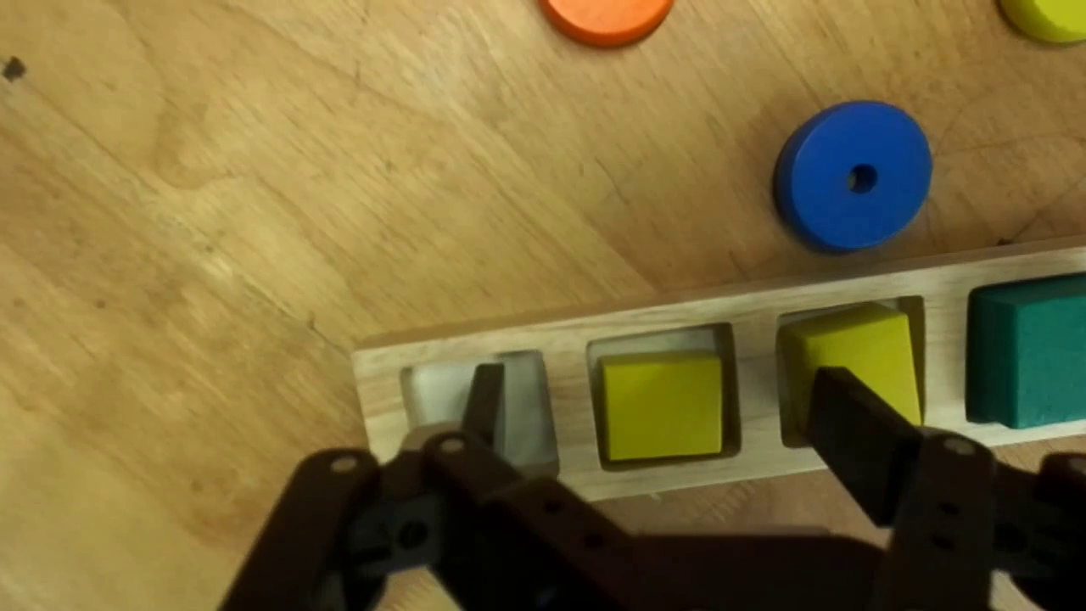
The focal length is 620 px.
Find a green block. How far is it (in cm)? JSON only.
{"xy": [1048, 356], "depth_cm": 14.6}
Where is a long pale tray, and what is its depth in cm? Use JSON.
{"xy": [577, 407], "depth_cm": 16.4}
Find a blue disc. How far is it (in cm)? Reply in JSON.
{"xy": [857, 173], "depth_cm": 16.5}
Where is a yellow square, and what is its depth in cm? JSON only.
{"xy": [664, 407], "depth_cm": 16.0}
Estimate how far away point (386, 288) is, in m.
0.173
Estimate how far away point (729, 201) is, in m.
0.169
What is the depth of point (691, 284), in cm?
17.3
